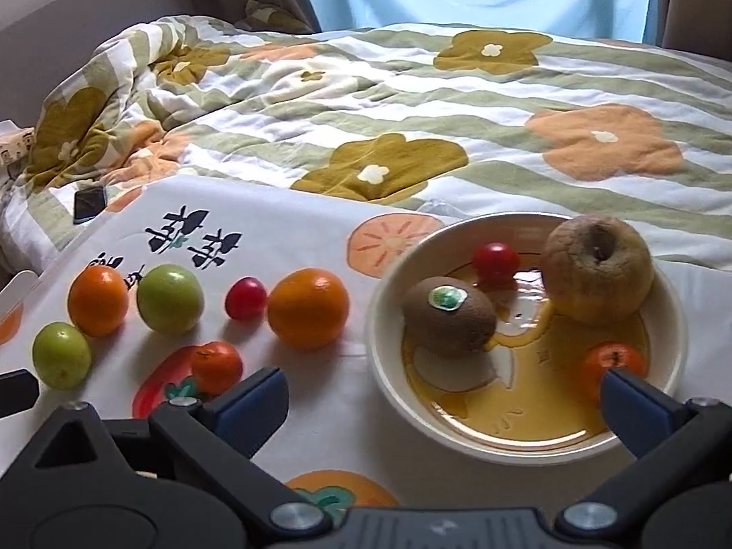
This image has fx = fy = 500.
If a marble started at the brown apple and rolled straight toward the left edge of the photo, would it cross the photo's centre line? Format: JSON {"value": "yes"}
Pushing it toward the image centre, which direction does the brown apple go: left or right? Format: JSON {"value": "left"}
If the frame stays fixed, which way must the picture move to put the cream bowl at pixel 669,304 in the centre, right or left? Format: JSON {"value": "left"}
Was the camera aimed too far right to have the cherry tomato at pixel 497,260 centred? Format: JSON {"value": "no"}
